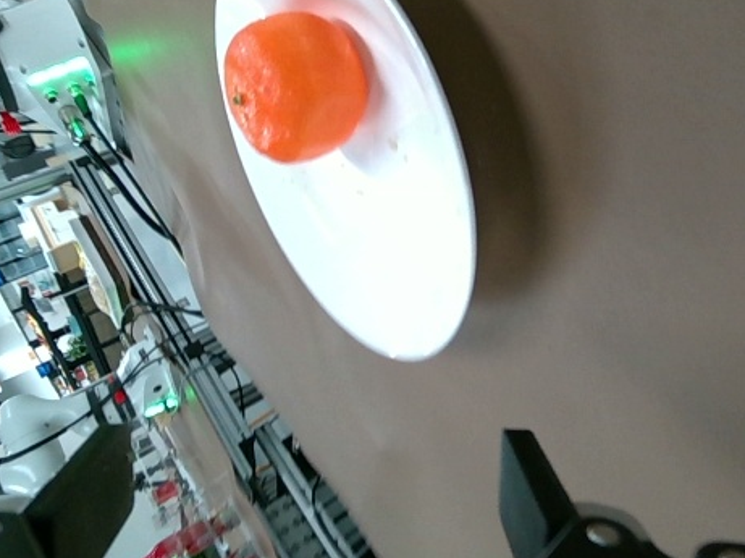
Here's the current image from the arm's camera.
- How wide is the orange @ (296,78) from the gripper's point of view? Use a full sentence.
- For the orange @ (296,78), the width is 6.9cm.
- Camera-to-orange @ (296,78) range? Use a full sentence.
- The scene depth at the orange @ (296,78) is 27.7cm.
- In this picture, how far from the camera is the plate @ (370,220)? Use a full sentence.
- Looking through the camera, the plate @ (370,220) is about 33.6cm away.
